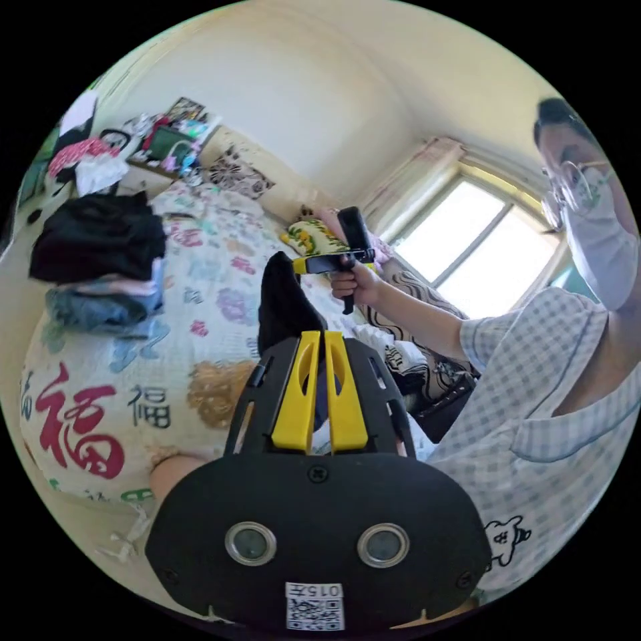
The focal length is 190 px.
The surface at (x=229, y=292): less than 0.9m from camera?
yep
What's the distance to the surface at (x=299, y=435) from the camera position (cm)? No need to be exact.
6cm
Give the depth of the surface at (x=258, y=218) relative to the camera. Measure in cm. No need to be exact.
137cm
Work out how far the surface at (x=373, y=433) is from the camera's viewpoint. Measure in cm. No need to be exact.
6cm
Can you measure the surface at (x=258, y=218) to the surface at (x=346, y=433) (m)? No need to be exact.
1.71m
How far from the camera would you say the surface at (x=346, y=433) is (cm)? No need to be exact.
6cm
